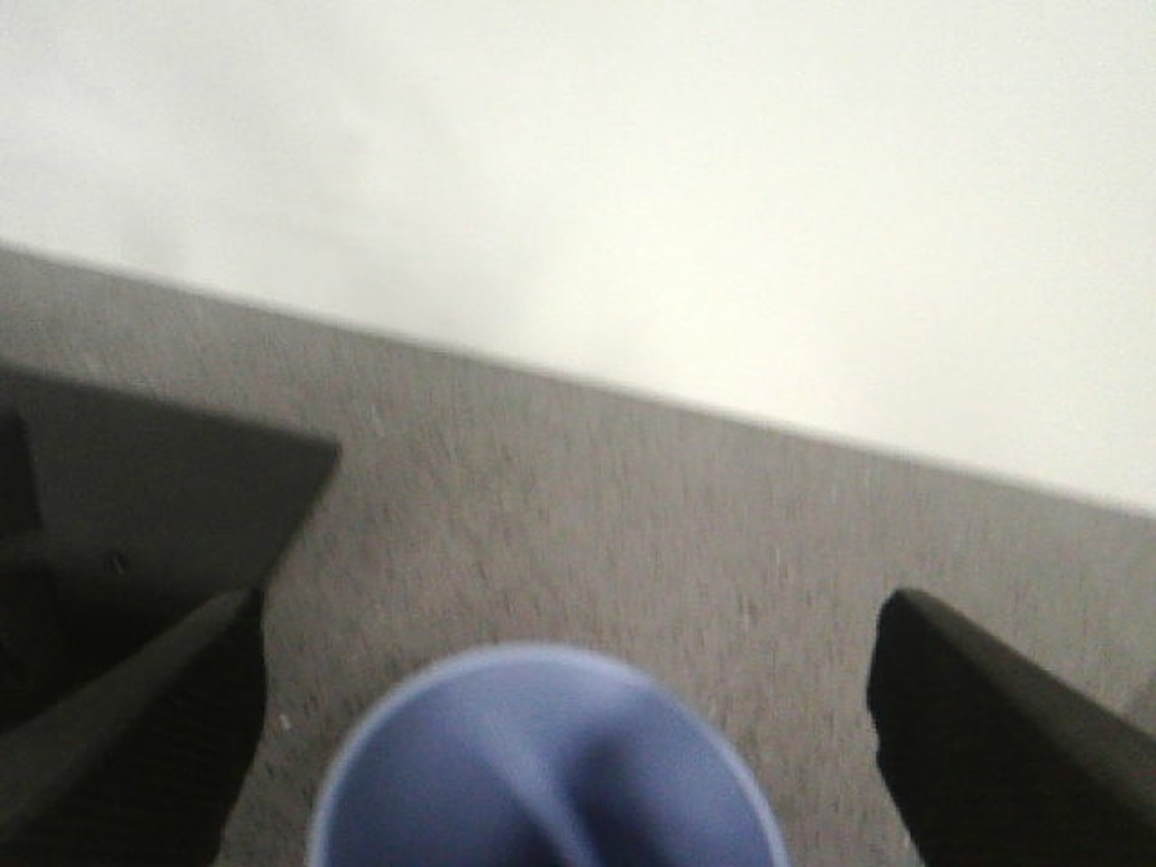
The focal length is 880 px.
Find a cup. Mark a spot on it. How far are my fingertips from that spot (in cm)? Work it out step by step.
Where the fingertips would meet: at (590, 654), depth ~ 11.7 cm
Cup: at (544, 779), depth ~ 21.5 cm
Ahead = object depth - fingertip depth = 21.5 - 11.7 = 9.8 cm
Right of the fingertips ~ -1.0 cm
Down from the fingertips ~ 5.6 cm
Straight-line distance = sqrt(ahead**2 + right**2 + down**2) = sqrt(9.8**2 + (-1.0)**2 + 5.6**2) = 11.3 cm
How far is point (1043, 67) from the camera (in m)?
0.381
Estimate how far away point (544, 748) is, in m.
0.211
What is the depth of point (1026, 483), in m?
0.482
